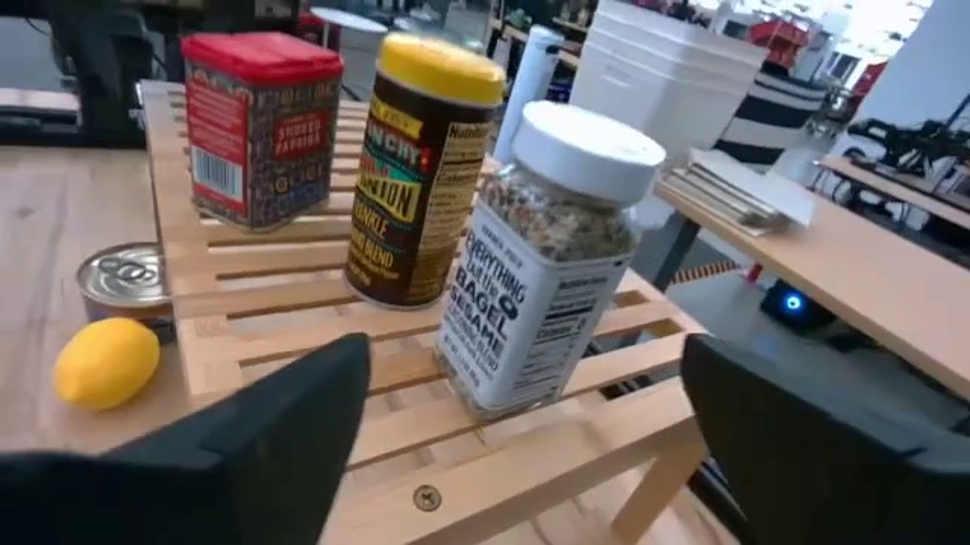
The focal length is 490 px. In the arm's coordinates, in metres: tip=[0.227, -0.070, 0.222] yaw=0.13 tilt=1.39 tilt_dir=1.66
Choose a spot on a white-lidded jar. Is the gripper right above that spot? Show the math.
White-lidded jar: at (547, 259)
Spot straight below the gripper: (461, 532)
Gap right in the picture ≈ 0.007 m
Gap up in the picture ≈ 0.037 m
Picture right, in the arm's axes = (cos(yaw), sin(yaw)) = (cos(0.13), sin(0.13)) = (0.992, 0.130)
Picture up, in the arm's axes = (-sin(yaw), cos(yaw)) = (-0.130, 0.992)
Move = gap right × picture right + gap up × picture up = 0.007 × (0.992, 0.130) + 0.037 × (-0.130, 0.992) = (0.002, 0.038) m
Target = tip + move = (0.227, -0.070) + (0.002, 0.038) = (0.229, -0.032) m
Length of the move = √(0.002² + 0.038²) = 0.038 m
Lined up (within 0.02 m)? 0.038 ≥ 0.02, so no
